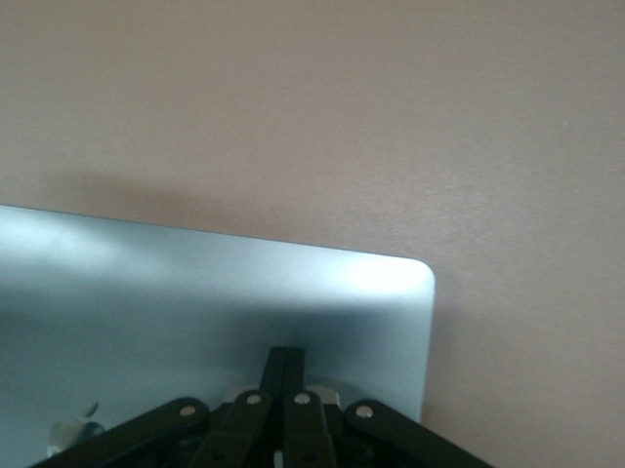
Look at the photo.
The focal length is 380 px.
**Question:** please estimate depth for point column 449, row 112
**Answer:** 17.9 cm

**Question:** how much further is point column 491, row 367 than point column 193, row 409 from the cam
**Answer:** 5.4 cm

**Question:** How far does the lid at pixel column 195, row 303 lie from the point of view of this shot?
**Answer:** 17.6 cm

